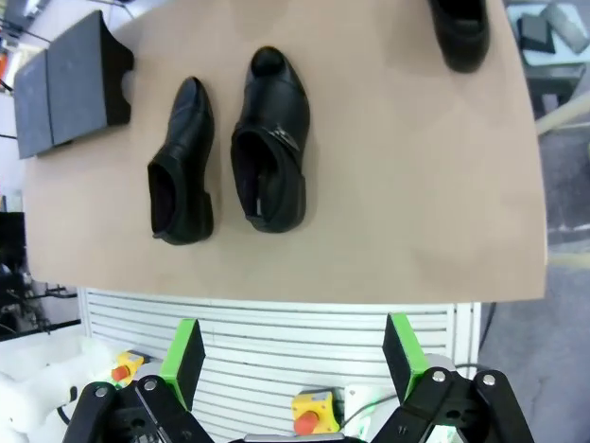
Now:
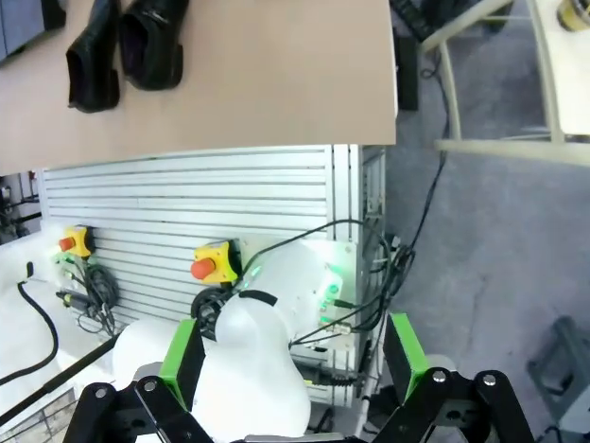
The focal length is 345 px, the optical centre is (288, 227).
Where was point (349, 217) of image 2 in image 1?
[468, 361]
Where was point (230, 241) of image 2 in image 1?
[332, 390]
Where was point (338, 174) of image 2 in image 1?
[459, 319]
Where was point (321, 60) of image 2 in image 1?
[476, 208]
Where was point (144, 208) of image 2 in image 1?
[220, 346]
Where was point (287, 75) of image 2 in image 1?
[439, 224]
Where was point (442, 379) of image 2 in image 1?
on the gripper
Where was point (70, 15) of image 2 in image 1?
[136, 110]
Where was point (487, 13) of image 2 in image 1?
[560, 124]
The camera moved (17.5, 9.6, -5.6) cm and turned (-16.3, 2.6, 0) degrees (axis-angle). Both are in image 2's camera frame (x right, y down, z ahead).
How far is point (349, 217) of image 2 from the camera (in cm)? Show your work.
Match in image 1: (468, 361)
Lens distortion: too large to triangulate
Depth ≈ 62.7 cm
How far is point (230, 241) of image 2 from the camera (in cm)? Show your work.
Match in image 1: (332, 390)
Lens distortion: too large to triangulate
Depth ≈ 72.5 cm
